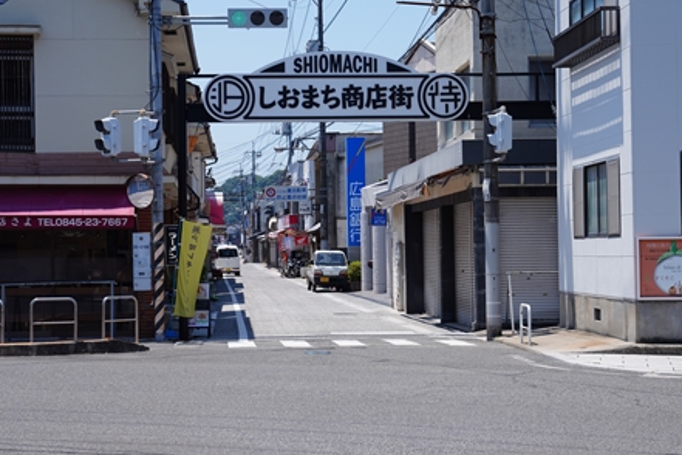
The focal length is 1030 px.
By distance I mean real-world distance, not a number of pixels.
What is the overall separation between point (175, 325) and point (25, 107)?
6207 millimetres

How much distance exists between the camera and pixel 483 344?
20302mm

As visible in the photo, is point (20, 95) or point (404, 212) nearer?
point (20, 95)

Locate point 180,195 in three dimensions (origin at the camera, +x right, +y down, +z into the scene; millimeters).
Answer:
(-3452, -681, 22087)

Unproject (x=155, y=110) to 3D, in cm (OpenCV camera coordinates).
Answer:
(-404, -254, 2239)

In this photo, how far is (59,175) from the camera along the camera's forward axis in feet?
75.5

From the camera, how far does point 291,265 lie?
6927cm

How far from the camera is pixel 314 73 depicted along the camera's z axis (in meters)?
21.0

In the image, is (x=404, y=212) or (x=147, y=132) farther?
(x=404, y=212)

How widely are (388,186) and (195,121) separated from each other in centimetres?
1240

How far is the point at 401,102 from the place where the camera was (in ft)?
70.1

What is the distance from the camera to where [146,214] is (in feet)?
76.4

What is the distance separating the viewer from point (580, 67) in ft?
65.9

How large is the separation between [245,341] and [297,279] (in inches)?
1777

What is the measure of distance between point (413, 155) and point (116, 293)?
48.0ft

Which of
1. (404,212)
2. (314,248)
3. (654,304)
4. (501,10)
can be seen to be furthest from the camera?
(314,248)

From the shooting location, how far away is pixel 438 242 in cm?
2852

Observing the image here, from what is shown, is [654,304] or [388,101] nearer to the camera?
[654,304]

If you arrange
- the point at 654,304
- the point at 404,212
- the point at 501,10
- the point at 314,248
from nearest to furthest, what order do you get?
the point at 654,304 < the point at 501,10 < the point at 404,212 < the point at 314,248

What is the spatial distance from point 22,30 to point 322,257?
2621 centimetres

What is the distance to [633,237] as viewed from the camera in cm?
1752

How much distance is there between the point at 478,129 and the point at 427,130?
8.62 metres

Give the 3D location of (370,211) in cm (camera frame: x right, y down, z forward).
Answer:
(127, -70, 4452)
